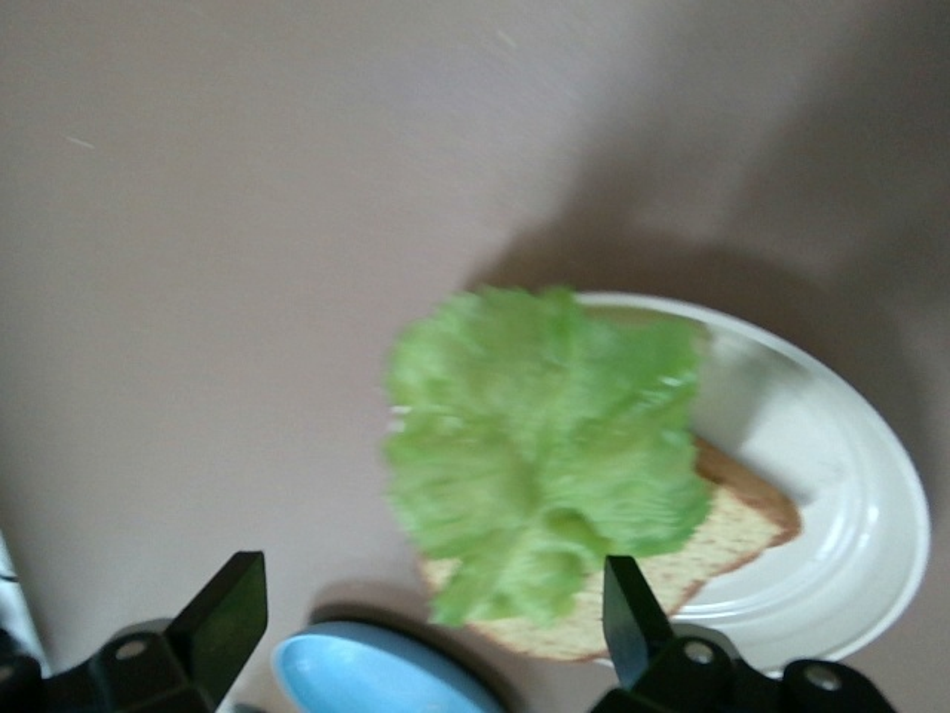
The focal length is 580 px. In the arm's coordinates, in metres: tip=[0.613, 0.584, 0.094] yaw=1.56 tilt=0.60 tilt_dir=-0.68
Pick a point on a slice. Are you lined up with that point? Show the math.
Slice: at (753, 519)
Where the gripper would land if lowered straight down: (488, 480)
Offset right in the picture ~ 0.088 m
Offset up in the picture ~ -0.023 m
Picture right, in the arm's axes = (cos(yaw), sin(yaw)) = (cos(1.56), sin(1.56)) = (0.011, 1.000)
Picture up, in the arm's axes = (-sin(yaw), cos(yaw)) = (-1.000, 0.011)
Move = offset right * picture right + offset up * picture up = 0.088 * (0.011, 1.000) + (-0.023) * (-1.000, 0.011) = (0.024, 0.088) m
Target = tip + move = (0.613, 0.584) + (0.024, 0.088) = (0.637, 0.672) m
Distance to move = sqrt(0.024**2 + 0.088**2) = 0.091 m
Lined up (within 0.02 m)? 0.091 >= 0.02, so no
